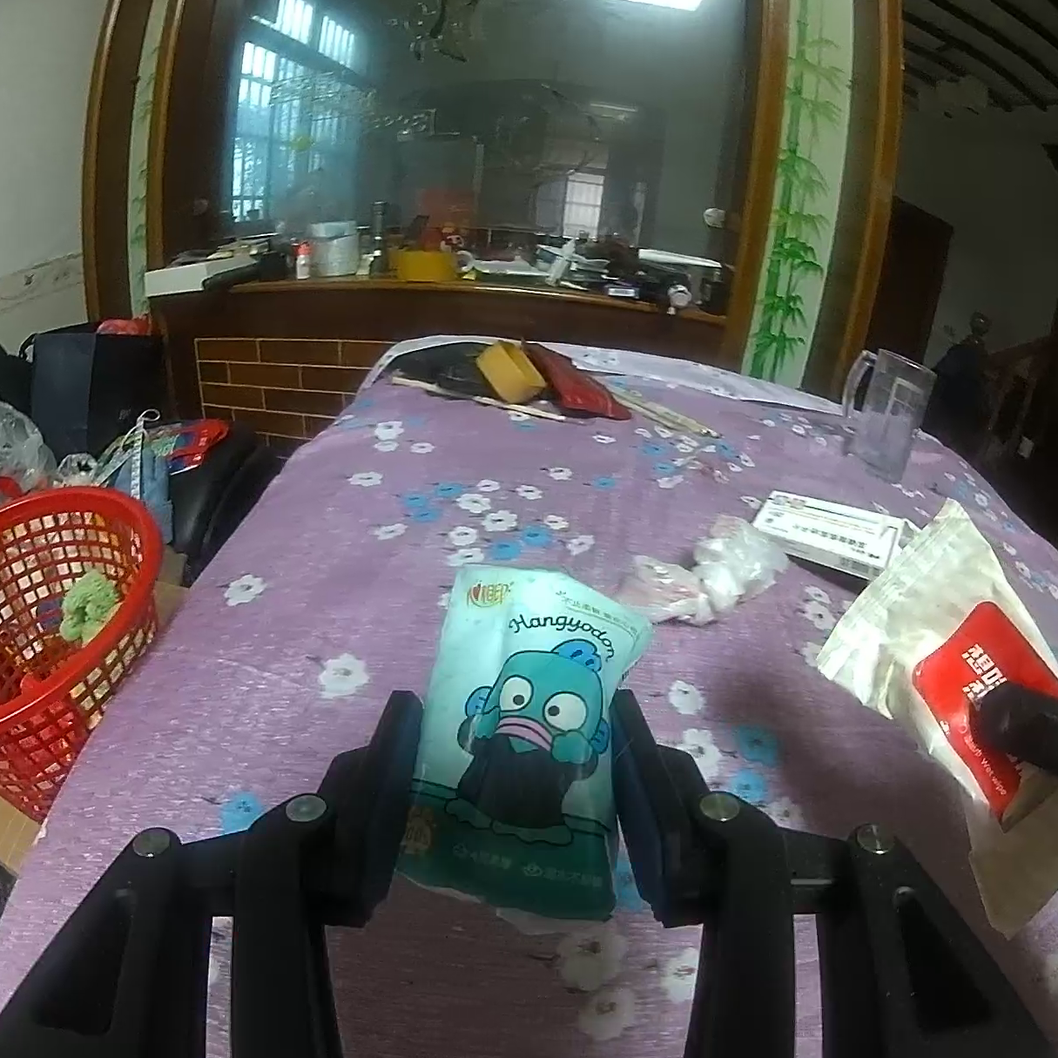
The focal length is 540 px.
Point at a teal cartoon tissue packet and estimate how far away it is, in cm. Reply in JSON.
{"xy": [535, 682], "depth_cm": 10.5}
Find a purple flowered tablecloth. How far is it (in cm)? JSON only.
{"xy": [344, 525], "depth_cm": 32.6}
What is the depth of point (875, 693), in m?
0.13
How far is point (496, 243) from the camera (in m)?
0.92
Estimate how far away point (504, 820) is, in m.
0.09
